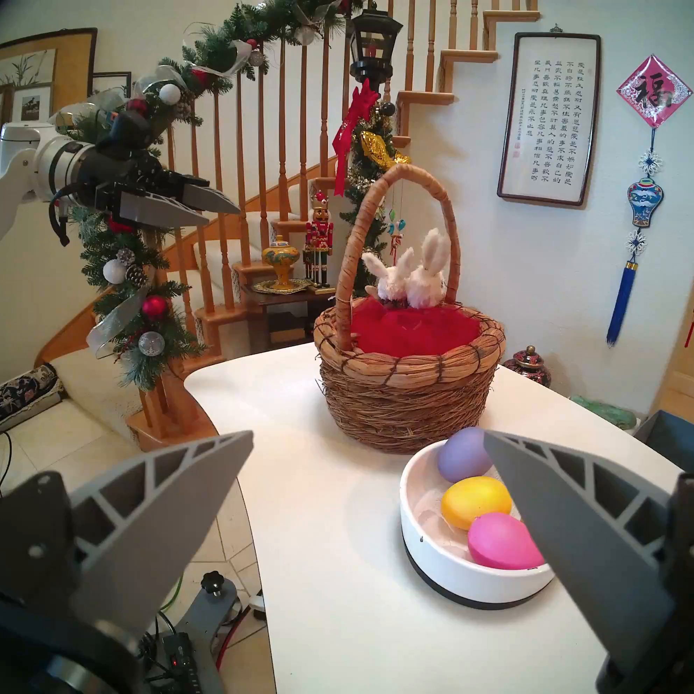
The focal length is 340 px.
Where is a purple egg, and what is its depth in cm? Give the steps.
Location: (463, 459)
Endpoints: (456, 433), (468, 477)
Size in the image = √((468 − 456)² + (477 − 433)²) = 46 px
Actual size ≈ 3.7 cm
Distance from the camera = focal length × actual size / size in the image = 340 × 3.7 / 46 = 27.3 cm
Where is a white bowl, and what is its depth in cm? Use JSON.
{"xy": [435, 545], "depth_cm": 20.7}
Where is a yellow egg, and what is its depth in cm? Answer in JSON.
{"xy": [473, 497], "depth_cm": 25.0}
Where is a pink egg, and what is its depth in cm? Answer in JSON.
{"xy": [501, 543], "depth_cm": 20.9}
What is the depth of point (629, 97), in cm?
101.5
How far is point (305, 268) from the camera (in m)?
1.556
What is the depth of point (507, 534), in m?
0.213
